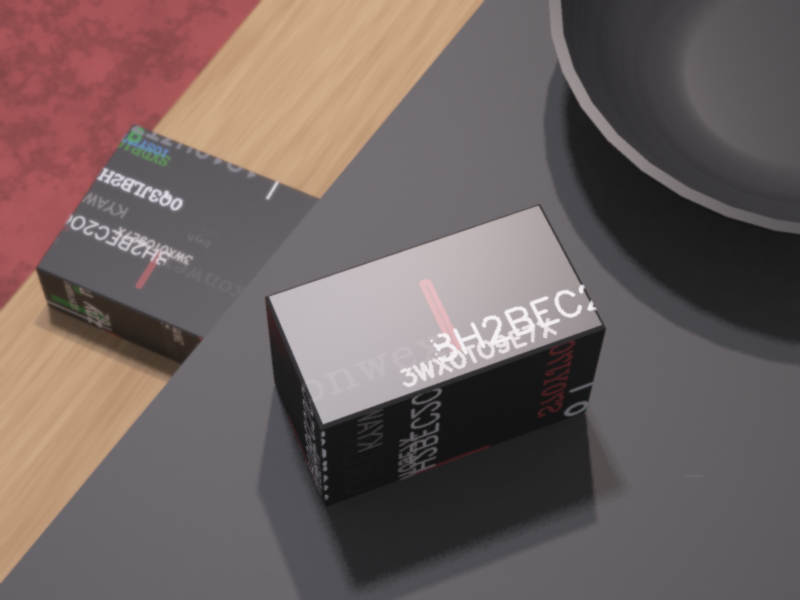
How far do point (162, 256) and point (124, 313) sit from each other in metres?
0.032

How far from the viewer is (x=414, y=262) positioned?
377 mm

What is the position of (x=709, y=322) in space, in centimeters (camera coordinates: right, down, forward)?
(7.6, 0.6, 41.9)

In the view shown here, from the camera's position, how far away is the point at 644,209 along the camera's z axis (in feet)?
1.429

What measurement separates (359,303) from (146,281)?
42.2 centimetres

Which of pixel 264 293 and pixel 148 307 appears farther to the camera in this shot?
pixel 148 307

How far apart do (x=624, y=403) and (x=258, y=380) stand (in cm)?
8.8

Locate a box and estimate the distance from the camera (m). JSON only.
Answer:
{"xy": [433, 352], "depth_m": 0.366}

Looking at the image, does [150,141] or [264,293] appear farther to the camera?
[150,141]

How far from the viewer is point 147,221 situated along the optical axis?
0.796 m

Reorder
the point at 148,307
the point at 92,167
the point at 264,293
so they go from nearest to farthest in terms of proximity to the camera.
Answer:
the point at 264,293
the point at 148,307
the point at 92,167

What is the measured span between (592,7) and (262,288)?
0.115 metres

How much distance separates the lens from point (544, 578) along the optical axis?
38.5cm

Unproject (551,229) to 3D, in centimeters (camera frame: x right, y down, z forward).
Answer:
(3.4, -1.6, 38.2)

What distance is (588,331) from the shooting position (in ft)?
1.211

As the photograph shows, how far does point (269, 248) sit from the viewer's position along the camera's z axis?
790 mm

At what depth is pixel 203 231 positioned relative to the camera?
0.794 m

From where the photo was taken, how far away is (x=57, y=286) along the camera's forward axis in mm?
789
